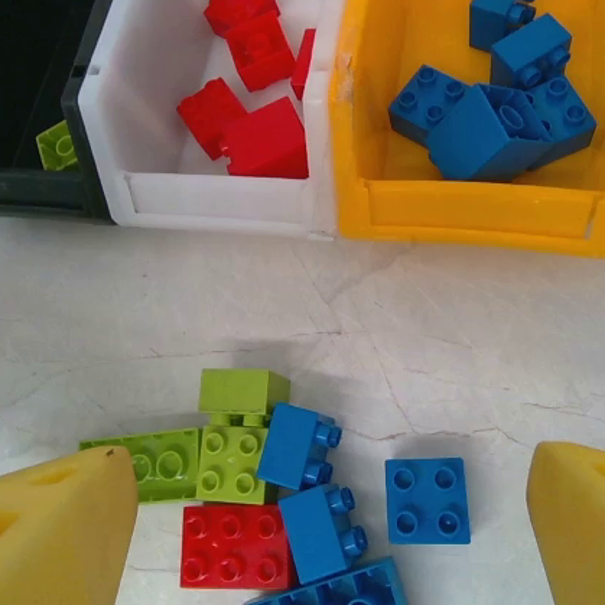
- sideways offset the blue square brick at pixel (426, 498) vs gripper
I need it in millimeters. Number only. Count right as positive.
= 40
- What is the projected distance from the fingertips to the blue square brick at pixel (426, 498) along the approach direction? I need it in millimeters. Number only.
= 90
